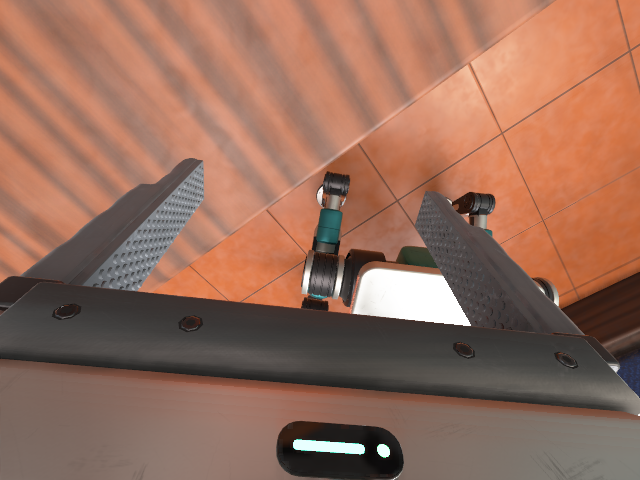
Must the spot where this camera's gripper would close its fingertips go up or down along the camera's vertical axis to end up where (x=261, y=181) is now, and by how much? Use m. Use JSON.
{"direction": "up", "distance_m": 0.031}

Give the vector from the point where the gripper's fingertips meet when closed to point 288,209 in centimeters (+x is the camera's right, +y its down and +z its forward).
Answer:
(-10.6, -7.8, 99.4)

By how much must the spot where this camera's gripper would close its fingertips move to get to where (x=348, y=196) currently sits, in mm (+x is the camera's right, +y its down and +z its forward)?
(100, -121, 974)

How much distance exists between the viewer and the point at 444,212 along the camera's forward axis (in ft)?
0.586

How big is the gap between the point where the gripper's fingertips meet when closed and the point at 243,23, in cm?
17.6

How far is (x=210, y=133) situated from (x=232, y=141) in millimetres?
21

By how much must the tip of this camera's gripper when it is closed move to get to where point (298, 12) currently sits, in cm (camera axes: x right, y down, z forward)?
(-1.4, -15.5, 7.1)

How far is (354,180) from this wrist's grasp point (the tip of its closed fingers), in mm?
969

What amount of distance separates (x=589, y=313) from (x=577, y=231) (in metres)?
0.345

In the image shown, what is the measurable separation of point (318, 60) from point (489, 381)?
291 millimetres

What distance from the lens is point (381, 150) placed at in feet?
3.630

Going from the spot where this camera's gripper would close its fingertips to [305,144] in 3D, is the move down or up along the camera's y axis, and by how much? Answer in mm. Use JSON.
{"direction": "up", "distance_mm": 63}

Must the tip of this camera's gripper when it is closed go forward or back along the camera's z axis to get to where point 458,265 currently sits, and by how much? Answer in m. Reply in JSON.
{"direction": "back", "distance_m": 0.051}

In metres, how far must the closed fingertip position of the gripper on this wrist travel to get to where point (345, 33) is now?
0.165

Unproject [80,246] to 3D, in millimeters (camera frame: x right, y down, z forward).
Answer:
(-73, 2, 106)

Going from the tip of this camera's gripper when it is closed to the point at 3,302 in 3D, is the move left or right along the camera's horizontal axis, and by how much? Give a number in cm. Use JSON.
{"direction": "left", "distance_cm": 7.0}

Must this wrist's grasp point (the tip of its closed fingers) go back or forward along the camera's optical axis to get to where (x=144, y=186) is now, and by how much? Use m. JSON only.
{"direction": "back", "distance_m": 0.055}

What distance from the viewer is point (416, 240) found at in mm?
1270

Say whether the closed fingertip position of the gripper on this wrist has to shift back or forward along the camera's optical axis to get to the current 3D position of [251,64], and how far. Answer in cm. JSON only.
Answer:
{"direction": "forward", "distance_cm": 8.9}

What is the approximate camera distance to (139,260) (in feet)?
0.416
